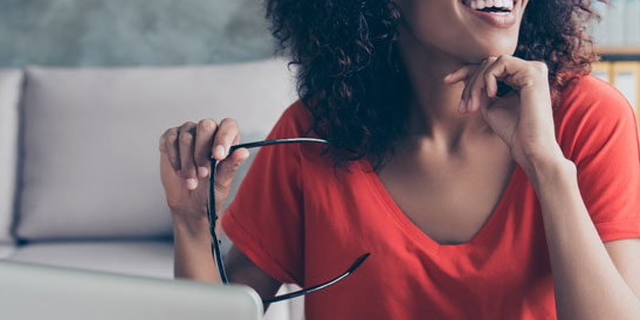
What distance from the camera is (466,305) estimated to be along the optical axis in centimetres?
98

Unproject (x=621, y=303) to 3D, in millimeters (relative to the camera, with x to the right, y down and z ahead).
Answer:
(321, 152, 826)

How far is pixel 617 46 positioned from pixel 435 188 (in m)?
1.54

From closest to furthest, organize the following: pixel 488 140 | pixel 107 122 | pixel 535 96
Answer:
pixel 535 96 < pixel 488 140 < pixel 107 122

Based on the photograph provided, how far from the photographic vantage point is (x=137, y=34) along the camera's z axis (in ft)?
9.37

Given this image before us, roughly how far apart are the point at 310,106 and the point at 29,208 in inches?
64.0

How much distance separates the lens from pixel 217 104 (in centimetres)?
244

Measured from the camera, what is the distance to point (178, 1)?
2.82 m

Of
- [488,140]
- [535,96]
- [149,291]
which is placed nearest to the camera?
[149,291]

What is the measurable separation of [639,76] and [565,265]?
166 centimetres

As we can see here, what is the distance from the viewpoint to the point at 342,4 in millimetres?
1119

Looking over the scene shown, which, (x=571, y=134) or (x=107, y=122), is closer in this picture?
(x=571, y=134)

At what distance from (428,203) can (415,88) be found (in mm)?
202

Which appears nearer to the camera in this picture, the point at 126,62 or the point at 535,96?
the point at 535,96

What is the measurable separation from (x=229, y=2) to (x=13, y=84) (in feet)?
2.56

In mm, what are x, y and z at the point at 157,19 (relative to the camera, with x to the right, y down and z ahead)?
(-584, -509, 2835)

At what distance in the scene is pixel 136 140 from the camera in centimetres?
245

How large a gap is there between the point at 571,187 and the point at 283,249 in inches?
17.2

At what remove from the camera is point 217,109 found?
8.01 ft

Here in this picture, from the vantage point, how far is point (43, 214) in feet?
8.14

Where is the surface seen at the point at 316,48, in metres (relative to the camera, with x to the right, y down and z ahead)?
(0.00, -0.17, 1.15)

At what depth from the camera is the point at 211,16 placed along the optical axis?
282cm

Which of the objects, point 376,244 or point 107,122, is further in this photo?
point 107,122
